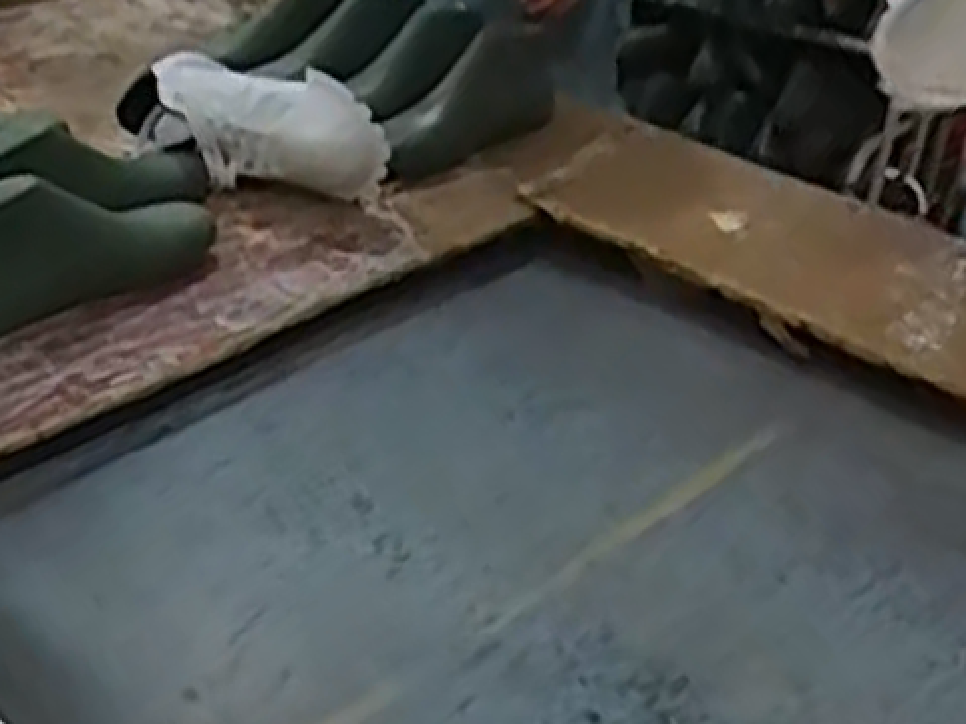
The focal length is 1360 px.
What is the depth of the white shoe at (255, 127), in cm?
126.9
